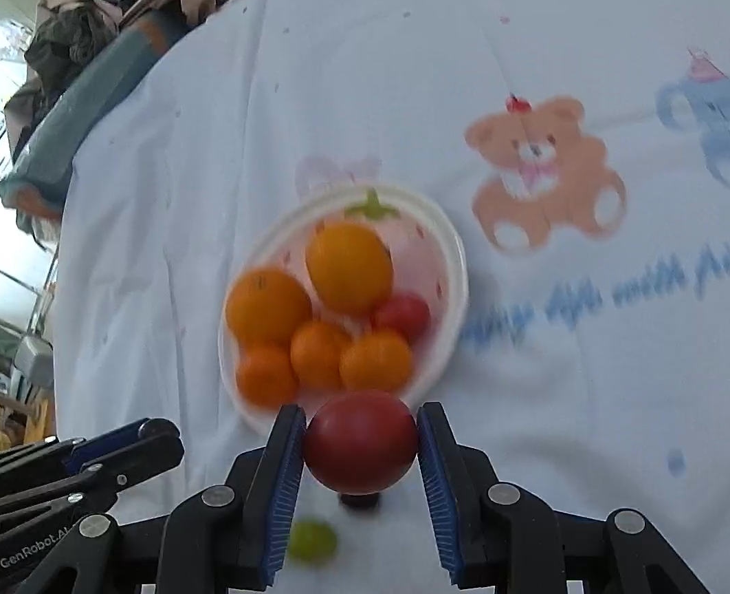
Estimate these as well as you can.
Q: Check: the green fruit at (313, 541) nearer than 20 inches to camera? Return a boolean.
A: true
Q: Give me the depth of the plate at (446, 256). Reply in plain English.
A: Approximately 11 inches.
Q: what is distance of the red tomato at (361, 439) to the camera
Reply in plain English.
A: 4 inches or so.
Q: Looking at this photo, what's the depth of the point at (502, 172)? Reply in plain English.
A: 11 inches from the camera.
